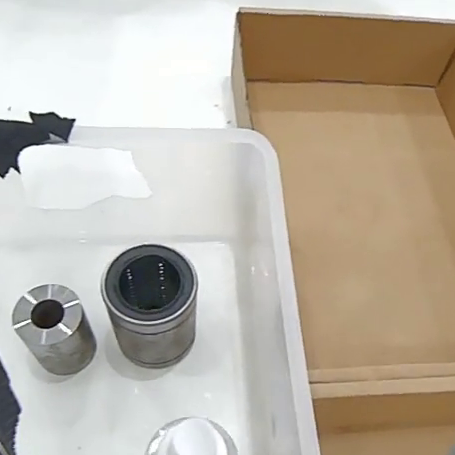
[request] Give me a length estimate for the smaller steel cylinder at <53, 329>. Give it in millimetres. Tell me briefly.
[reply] I'd say 59 mm.
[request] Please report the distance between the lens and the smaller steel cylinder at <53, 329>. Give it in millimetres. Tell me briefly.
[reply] The camera is 264 mm from the smaller steel cylinder at <53, 329>.
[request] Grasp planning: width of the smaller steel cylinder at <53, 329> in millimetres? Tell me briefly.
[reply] Something like 37 mm.
